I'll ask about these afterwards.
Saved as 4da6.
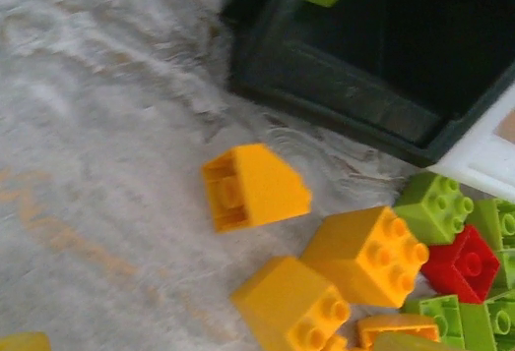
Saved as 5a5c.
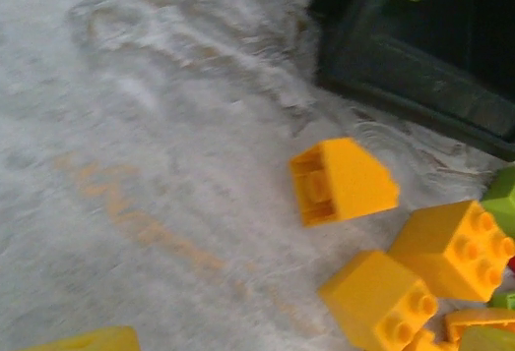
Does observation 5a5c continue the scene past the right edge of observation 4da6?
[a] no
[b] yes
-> [a] no
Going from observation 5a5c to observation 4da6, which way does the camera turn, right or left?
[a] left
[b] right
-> [b] right
